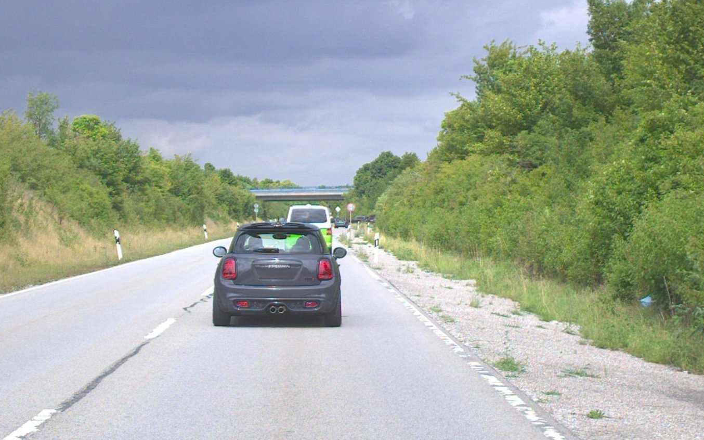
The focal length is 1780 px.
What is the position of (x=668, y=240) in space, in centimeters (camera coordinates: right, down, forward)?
(446, 29, 2514)

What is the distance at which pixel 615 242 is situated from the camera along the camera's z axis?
3360 cm

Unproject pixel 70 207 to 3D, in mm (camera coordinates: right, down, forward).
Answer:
(-12116, -520, 76448)

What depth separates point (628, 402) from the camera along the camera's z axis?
48.7ft

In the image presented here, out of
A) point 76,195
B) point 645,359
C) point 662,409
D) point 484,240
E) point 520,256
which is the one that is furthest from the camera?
point 76,195

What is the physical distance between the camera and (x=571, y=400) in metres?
14.7

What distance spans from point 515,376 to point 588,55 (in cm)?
3645

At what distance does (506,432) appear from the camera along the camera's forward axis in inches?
488

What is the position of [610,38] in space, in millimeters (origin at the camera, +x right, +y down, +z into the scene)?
(7673, -5360, 53191)

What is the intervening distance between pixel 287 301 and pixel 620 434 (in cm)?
1038

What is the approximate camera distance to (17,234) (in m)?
58.7

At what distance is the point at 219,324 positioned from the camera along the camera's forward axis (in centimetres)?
2417

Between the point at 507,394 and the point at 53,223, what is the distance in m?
56.0

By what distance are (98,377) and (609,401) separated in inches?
184

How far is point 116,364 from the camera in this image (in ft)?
57.7

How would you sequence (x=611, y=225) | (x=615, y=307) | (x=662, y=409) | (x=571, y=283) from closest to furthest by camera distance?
(x=662, y=409) < (x=615, y=307) < (x=611, y=225) < (x=571, y=283)

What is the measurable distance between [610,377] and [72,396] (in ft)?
19.7

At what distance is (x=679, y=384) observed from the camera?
1810cm

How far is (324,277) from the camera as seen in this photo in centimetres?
2267

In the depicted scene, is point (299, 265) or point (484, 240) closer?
point (299, 265)

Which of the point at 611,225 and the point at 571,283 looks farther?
the point at 571,283

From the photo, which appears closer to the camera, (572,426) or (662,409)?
(572,426)

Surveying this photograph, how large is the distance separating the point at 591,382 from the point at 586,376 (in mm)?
418
